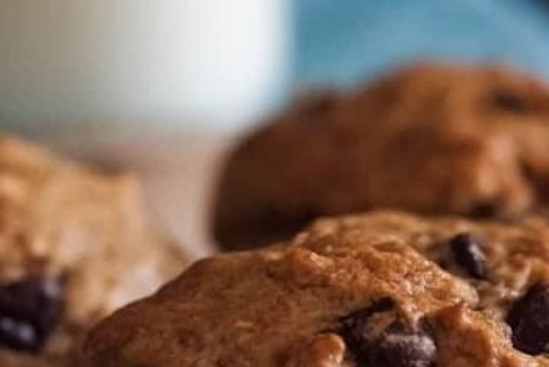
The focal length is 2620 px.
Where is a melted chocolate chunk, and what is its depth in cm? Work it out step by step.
Pixel: (389, 342)
Edge pixels: (342, 319), (435, 364)
Apparent size = sqrt((435 - 342)**2 + (364 - 319)**2) = 103 px
Physical size ~ 1.2 cm
Depth = focal length * physical size / apparent size = 2620 * 1.2 / 103 = 30.5 cm
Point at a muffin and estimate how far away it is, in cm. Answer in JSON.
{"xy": [471, 167], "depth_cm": 38.7}
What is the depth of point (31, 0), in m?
0.49
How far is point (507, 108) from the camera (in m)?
0.41
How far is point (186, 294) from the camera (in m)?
0.31
